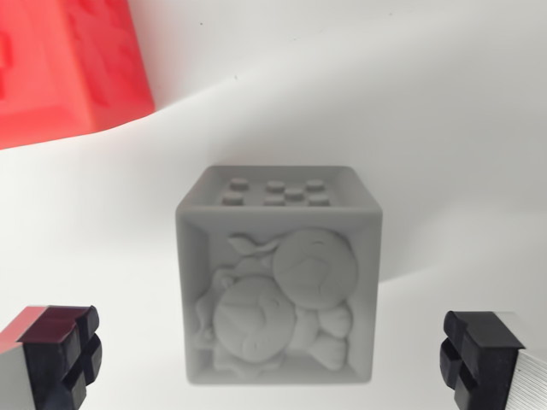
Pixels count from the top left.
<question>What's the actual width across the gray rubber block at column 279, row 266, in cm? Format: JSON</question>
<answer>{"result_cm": 5.4}</answer>
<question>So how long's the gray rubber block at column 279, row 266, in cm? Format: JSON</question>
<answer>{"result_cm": 7.5}</answer>
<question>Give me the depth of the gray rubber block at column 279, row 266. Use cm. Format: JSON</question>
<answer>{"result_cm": 12.0}</answer>
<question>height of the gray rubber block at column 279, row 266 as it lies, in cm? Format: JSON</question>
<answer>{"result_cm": 5.3}</answer>
